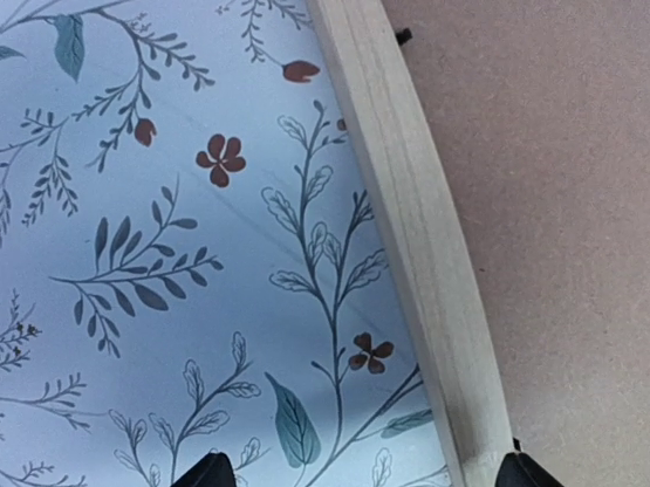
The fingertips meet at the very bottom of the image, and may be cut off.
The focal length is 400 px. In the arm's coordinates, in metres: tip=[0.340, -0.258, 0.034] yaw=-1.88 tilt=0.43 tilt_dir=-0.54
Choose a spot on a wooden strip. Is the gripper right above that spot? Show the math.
Wooden strip: at (401, 166)
Where the gripper would land: (356, 427)
Error right in the image ≈ 0.010 m
Error up in the image ≈ 0.079 m
Image right, in the arm's axes = (cos(yaw), sin(yaw)) = (cos(-1.88), sin(-1.88)) = (-0.304, -0.953)
Image up, in the arm's axes = (-sin(yaw), cos(yaw)) = (0.953, -0.304)
Move = error right · image right + error up · image up = 0.010 · (-0.304, -0.953) + 0.079 · (0.953, -0.304) = (0.072, -0.034) m
New position = tip + move = (0.340, -0.258) + (0.072, -0.034) = (0.412, -0.292) m
Distance to move = √(0.072² + (-0.034)²) = 0.080 m
Lined up (within 0.02 m)? 0.080 ≥ 0.02, so no
